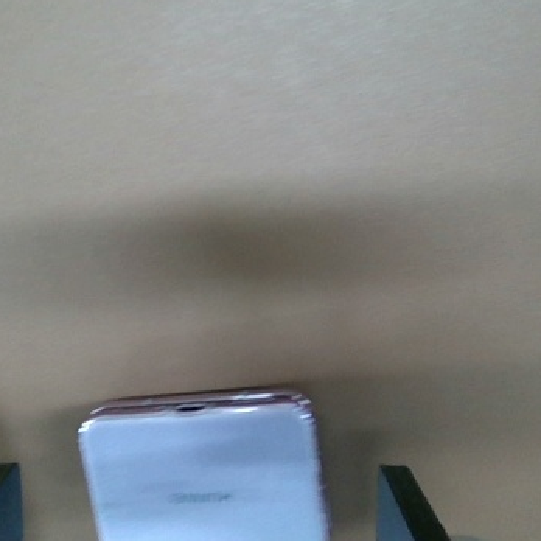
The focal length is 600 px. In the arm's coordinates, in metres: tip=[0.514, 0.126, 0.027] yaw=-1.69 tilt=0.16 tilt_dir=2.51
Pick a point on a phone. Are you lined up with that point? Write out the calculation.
Phone: pixel (204, 481)
Going straight down, the gripper lands at: (210, 436)
Offset right in the picture ~ -0.003 m
Offset up in the picture ~ -0.016 m
Picture right, in the arm's axes = (cos(yaw), sin(yaw)) = (cos(-1.69), sin(-1.69)) = (-0.119, -0.993)
Picture up, in the arm's axes = (-sin(yaw), cos(yaw)) = (0.993, -0.119)
Move = offset right * picture right + offset up * picture up = -0.003 * (-0.119, -0.993) + (-0.016) * (0.993, -0.119) = (-0.016, 0.005) m
New position = tip + move = (0.514, 0.126) + (-0.016, 0.005) = (0.498, 0.131) m
Length of the move = sqrt((-0.016)**2 + 0.005**2) = 0.017 m
Lined up (within 0.02 m)? 0.017 < 0.02, so yes
